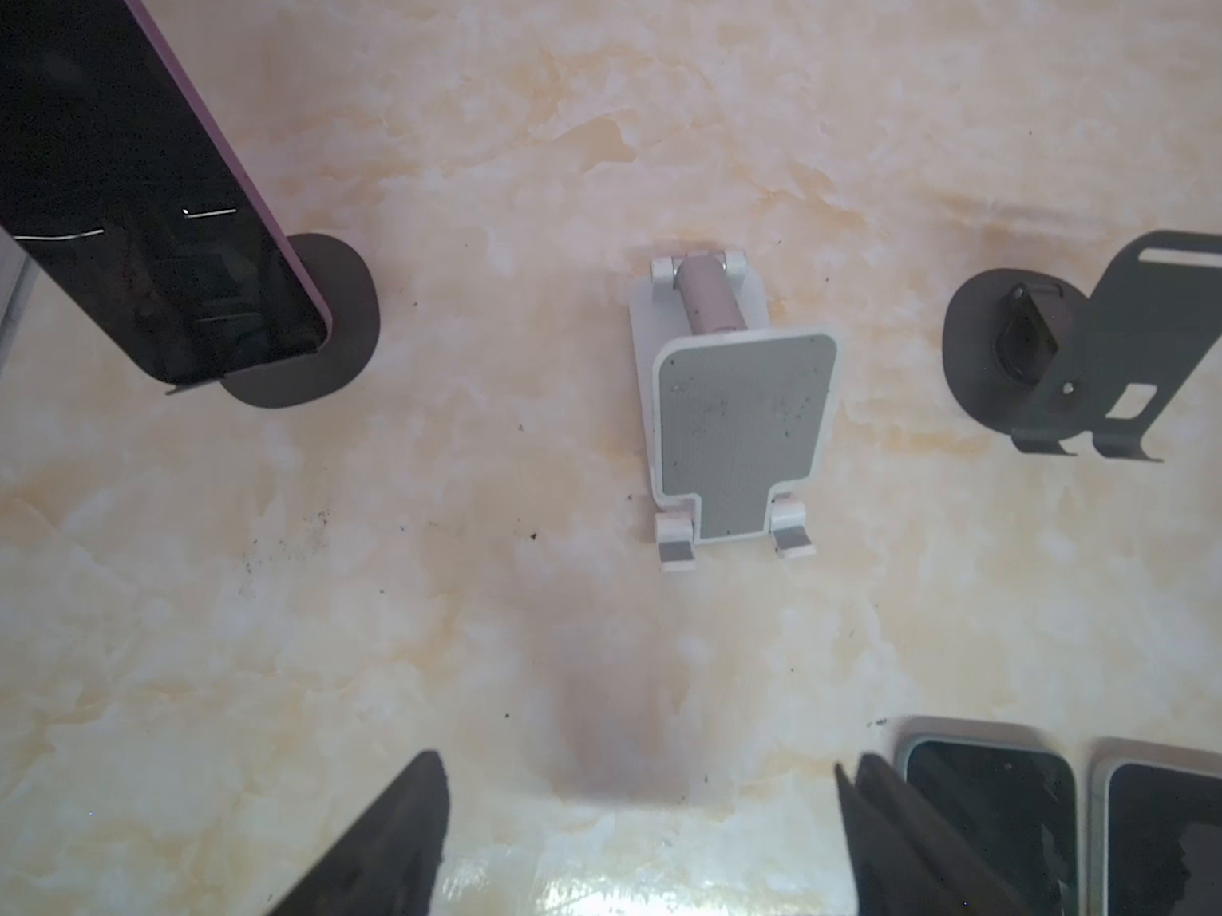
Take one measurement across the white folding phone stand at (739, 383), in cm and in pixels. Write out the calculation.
Real size ≈ 12.0 cm
Edge pixels: (725, 253), (757, 535)
Apparent size = √((757 - 725)² + (535 - 253)²) = 284 px
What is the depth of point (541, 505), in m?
0.25
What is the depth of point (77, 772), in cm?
22.5
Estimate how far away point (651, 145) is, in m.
0.28
